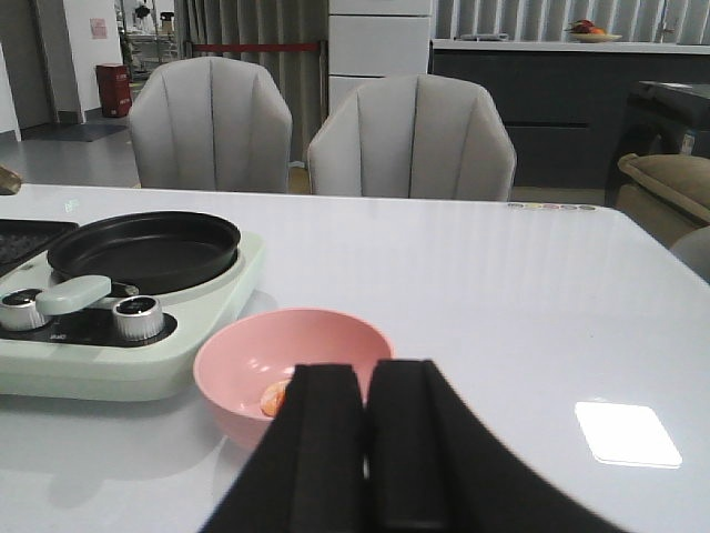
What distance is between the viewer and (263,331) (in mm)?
412

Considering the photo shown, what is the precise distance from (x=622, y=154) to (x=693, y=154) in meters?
0.447

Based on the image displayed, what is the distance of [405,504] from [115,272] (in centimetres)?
46.8

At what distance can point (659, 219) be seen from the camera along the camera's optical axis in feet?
4.628

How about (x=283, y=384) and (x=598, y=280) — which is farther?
(x=598, y=280)

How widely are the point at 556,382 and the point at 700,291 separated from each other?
0.277m

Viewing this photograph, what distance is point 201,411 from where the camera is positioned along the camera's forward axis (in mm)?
405

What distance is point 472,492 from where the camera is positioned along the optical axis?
2.77 inches

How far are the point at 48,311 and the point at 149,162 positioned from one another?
4.666 ft

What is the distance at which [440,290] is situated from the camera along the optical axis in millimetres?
599

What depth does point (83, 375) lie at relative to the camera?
366mm

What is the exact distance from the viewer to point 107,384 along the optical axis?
36.8 centimetres

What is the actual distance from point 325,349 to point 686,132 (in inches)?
66.30

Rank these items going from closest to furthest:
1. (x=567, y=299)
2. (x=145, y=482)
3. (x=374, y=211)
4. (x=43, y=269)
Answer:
1. (x=145, y=482)
2. (x=43, y=269)
3. (x=567, y=299)
4. (x=374, y=211)

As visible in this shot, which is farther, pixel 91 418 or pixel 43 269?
pixel 43 269

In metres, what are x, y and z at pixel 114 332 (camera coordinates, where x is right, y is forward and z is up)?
(-0.167, 0.387, -0.055)

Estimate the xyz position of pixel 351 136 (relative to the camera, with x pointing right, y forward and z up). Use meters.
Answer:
(-0.002, 1.315, 0.283)

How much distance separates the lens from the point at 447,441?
0.082m

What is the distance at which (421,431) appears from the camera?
9.1 cm

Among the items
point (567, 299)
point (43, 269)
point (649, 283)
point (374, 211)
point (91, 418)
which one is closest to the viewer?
point (91, 418)

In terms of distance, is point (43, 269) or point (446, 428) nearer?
point (446, 428)

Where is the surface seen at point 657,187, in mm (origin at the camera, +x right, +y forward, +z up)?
(800, 1445, 175)

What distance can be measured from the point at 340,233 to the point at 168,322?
14.92 inches
